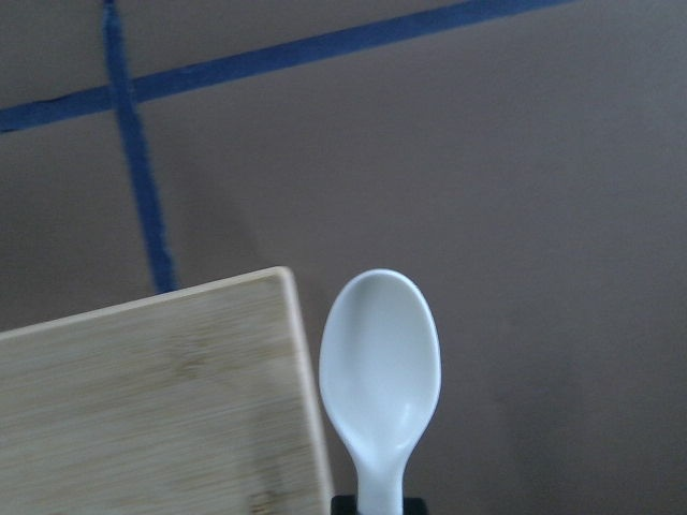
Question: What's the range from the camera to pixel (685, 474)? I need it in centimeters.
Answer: around 23.3 centimetres

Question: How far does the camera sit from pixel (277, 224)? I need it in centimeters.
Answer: around 21.0 centimetres

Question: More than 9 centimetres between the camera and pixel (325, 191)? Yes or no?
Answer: yes

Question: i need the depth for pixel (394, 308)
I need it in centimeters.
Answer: around 17.4 centimetres

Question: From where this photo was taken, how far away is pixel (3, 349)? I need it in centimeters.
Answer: around 18.7 centimetres

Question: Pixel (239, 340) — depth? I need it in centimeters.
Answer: around 19.5 centimetres

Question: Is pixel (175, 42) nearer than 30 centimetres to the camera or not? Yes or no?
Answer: yes

